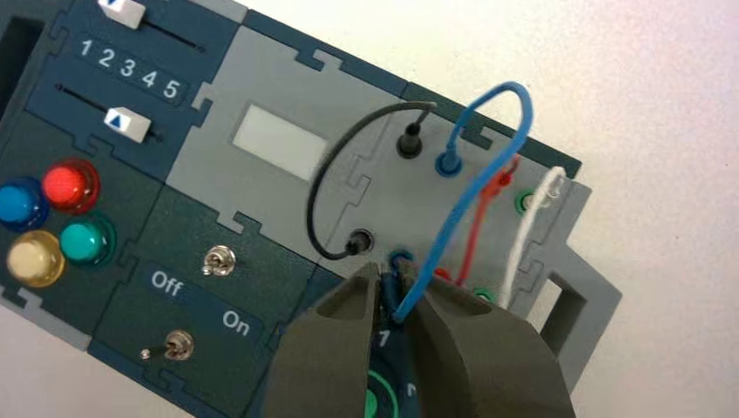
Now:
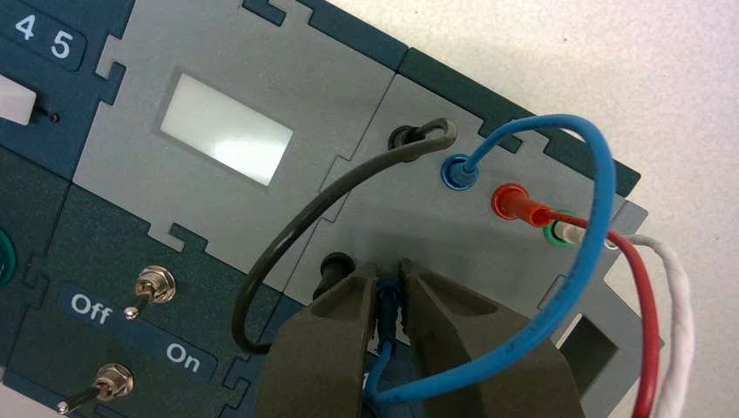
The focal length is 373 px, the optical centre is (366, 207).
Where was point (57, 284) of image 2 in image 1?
[143, 263]
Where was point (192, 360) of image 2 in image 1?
[243, 325]
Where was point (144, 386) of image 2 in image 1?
[201, 350]
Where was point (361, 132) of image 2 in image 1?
[376, 140]
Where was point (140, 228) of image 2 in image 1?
[212, 216]
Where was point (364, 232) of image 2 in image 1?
[380, 213]
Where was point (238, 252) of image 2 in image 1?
[284, 232]
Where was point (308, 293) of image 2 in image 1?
[338, 262]
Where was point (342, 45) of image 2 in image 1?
[363, 82]
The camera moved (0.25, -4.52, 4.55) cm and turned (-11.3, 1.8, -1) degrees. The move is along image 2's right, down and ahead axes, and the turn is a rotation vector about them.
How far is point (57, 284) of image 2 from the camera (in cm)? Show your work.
Same point in image 1: (143, 263)
Lens distortion: small
With the camera's turn undone = (143, 263) rotated by (11.3, -1.8, 1) degrees = (129, 185)
Parallax in y = 185 − 284 = -99 px
Pixels from centre = 185 − 207 = -22 px
Depth = (focal length × move down − pixels from centre × move ahead) ÷ parallax = (373 × (-4.52) − (-22) × 4.55) ÷ (-99) = (-1685.96 − (-100.1)) ÷ (-99) = -1585.86 ÷ (-99) = 16.0 cm
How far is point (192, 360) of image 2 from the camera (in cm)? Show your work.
Same point in image 1: (243, 325)
Lens distortion: small
With the camera's turn undone = (243, 325) rotated by (11.3, -1.8, 1) degrees = (234, 247)
Parallax in y = 247 − 360 = -113 px
Pixels from centre = 247 − 207 = 40 px
Depth = (focal length × move down − pixels from centre × move ahead) ÷ parallax = (373 × (-4.52) − 40 × 4.55) ÷ (-113) = (-1685.96 − 182) ÷ (-113) = -1867.96 ÷ (-113) = 16.5 cm
